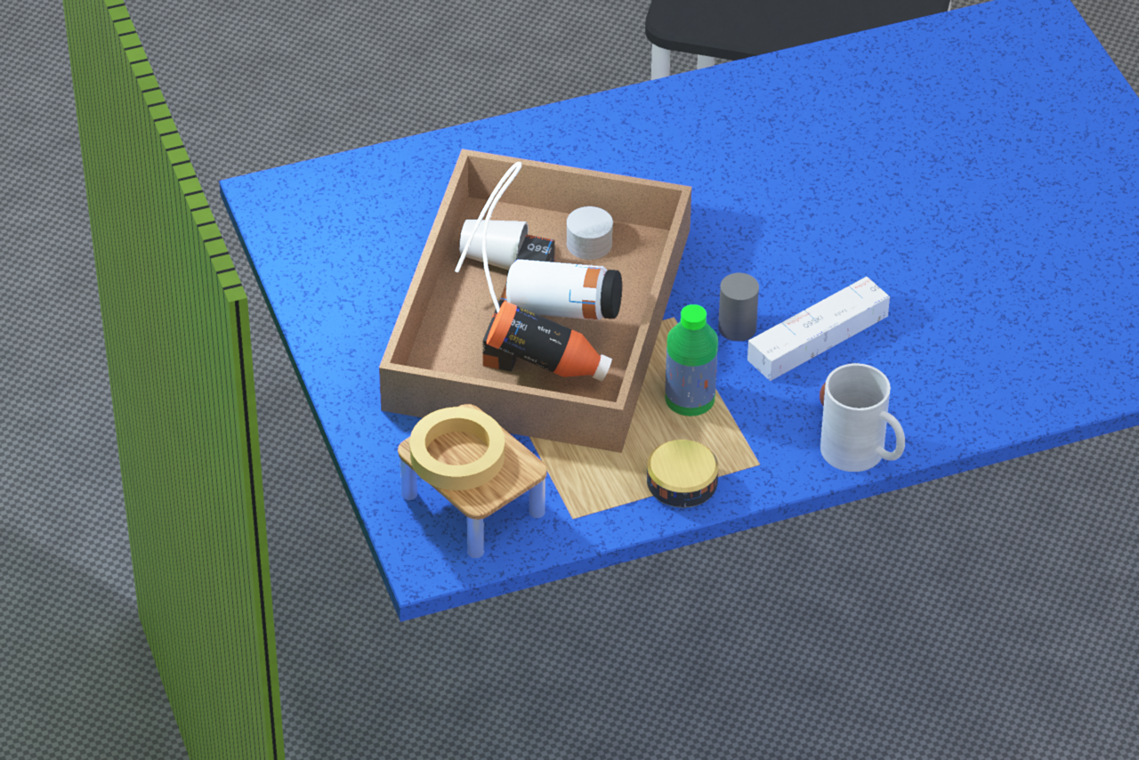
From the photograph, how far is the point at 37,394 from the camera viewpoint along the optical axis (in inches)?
216.65

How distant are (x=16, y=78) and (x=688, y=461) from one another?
2.15m

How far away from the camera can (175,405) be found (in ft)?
13.99

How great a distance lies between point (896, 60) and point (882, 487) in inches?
30.07

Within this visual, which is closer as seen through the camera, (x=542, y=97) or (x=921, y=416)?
(x=921, y=416)

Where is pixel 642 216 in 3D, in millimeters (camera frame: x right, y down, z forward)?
(93, -208, 4567)

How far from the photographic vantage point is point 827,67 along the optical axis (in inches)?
188.99

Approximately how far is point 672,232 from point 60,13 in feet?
6.53

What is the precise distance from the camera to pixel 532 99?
19.632 feet

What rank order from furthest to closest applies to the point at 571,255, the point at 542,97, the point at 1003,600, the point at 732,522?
1. the point at 542,97
2. the point at 1003,600
3. the point at 571,255
4. the point at 732,522

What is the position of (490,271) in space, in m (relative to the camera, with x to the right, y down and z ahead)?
(-0.099, -0.136, 4.518)

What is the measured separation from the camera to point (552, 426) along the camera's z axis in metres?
4.30

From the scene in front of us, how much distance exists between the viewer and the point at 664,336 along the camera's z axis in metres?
4.45

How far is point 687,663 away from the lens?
514.2 cm

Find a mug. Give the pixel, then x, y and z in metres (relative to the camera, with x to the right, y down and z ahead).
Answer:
[858, 418], at (0.341, 0.046, 4.223)

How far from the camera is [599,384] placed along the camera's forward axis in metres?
4.38

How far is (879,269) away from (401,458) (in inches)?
28.15

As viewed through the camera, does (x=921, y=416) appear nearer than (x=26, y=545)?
Yes
